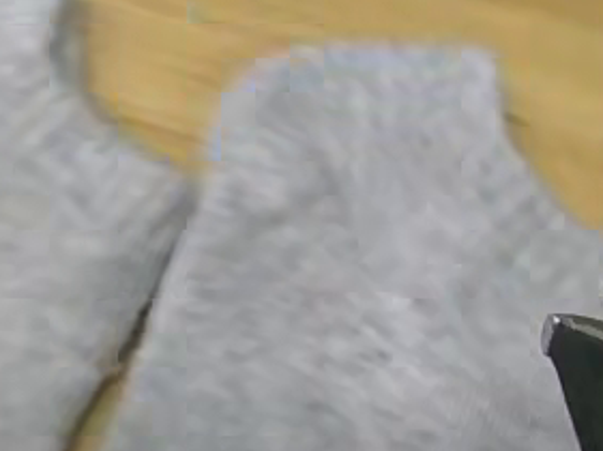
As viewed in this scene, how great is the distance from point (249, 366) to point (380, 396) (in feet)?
0.079

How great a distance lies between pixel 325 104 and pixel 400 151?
0.019 metres

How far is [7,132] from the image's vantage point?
0.168m

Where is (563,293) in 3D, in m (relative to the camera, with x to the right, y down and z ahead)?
(0.049, 0.013, 0.164)

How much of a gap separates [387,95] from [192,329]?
0.216 feet

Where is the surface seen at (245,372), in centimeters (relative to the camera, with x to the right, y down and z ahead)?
(-1.0, 2.7, 15.2)

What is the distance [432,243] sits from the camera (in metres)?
0.168

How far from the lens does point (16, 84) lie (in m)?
0.173

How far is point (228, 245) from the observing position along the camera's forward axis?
0.163 m

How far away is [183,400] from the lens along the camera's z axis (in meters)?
0.149

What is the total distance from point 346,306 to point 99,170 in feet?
0.185

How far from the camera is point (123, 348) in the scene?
0.153 meters

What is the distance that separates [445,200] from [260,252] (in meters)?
0.039

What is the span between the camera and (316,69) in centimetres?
18.2

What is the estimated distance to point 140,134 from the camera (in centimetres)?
17.3

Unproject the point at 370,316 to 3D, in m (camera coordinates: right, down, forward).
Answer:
(0.013, 0.017, 0.160)

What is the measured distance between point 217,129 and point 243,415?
6.0 centimetres

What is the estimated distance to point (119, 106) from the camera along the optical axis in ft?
0.576
